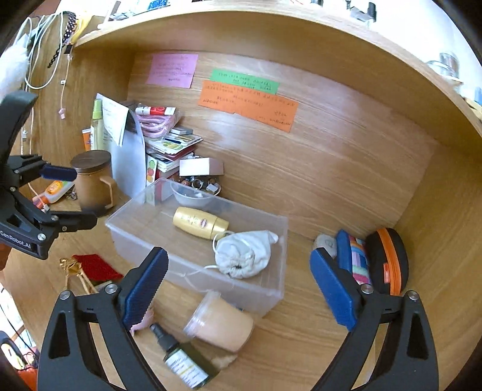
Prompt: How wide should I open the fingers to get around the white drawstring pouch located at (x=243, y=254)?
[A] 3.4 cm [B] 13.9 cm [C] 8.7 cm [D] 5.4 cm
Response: [C]

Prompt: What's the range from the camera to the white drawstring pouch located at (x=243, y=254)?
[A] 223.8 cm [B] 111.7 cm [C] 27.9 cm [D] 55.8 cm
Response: [C]

